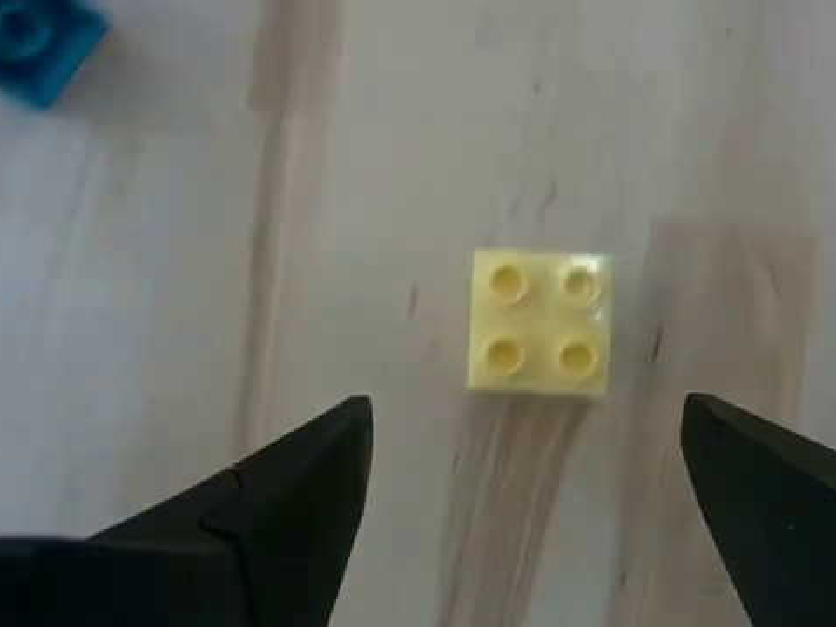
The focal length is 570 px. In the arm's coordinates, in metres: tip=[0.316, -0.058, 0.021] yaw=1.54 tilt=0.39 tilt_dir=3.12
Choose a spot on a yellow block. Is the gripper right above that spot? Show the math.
Yellow block: pixel (539, 323)
Where the gripper would land: (521, 398)
Offset right in the image ≈ 0.002 m
Offset up in the image ≈ 0.019 m
Image right, in the arm's axes = (cos(yaw), sin(yaw)) = (cos(1.54), sin(1.54)) = (0.031, 1.000)
Image up, in the arm's axes = (-sin(yaw), cos(yaw)) = (-1.000, 0.031)
Move = offset right · image right + offset up · image up = 0.002 · (0.031, 1.000) + 0.019 · (-1.000, 0.031) = (-0.019, 0.003) m
Goal = tip + move = (0.316, -0.058) + (-0.019, 0.003) = (0.297, -0.055) m
Length of the move = √((-0.019)² + 0.003²) = 0.019 m
Lined up (within 0.02 m)? 0.019 < 0.02, so yes
